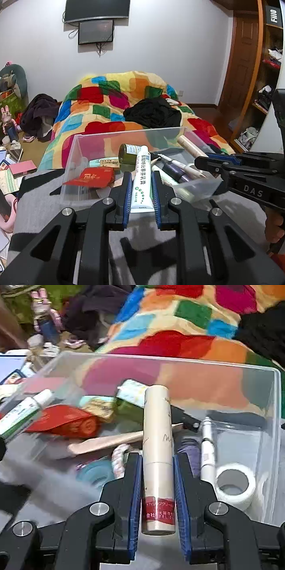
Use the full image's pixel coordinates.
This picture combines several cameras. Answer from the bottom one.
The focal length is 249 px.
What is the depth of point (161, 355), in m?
0.483
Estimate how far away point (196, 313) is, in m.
0.654
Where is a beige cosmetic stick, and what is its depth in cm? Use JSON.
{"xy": [158, 455], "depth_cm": 11.5}
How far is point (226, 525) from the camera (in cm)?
7.0
